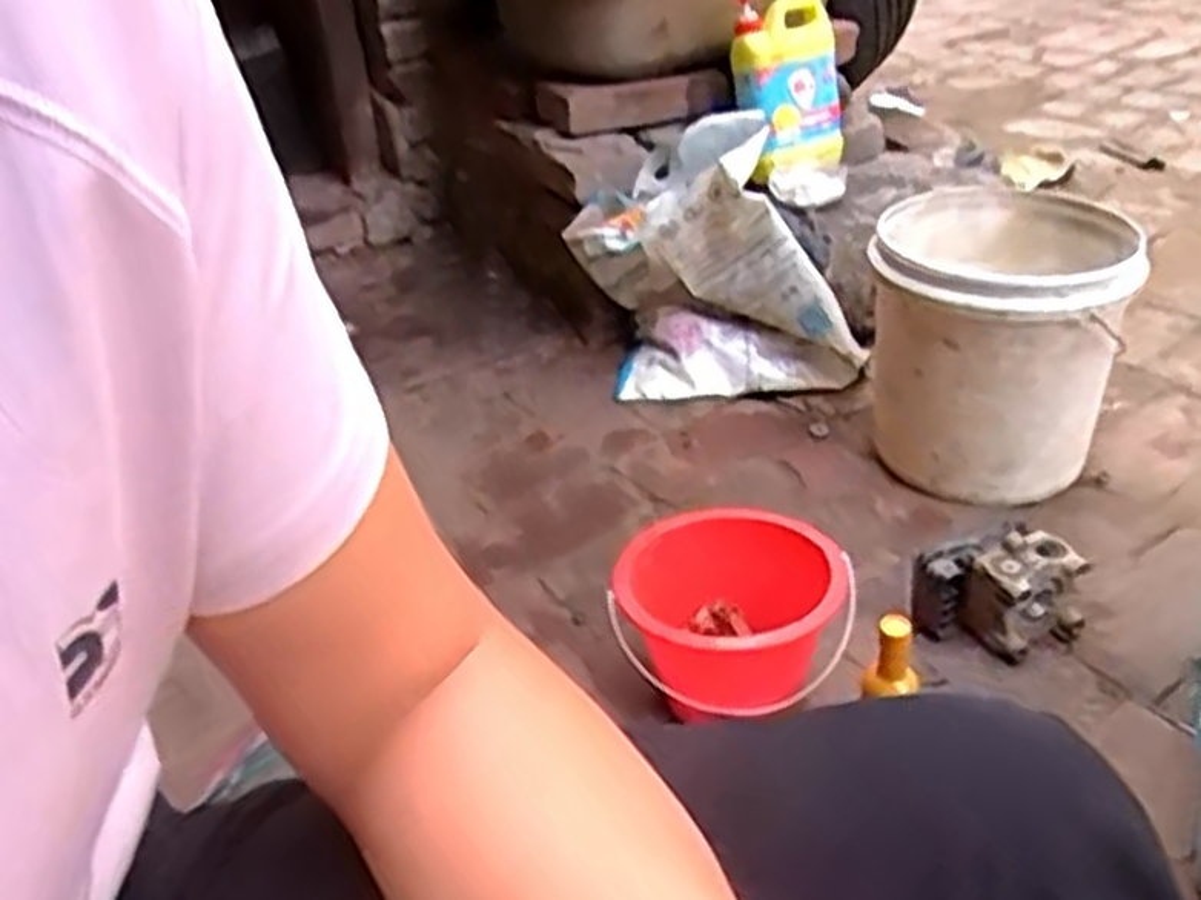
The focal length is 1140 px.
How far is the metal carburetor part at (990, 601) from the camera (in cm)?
100.4
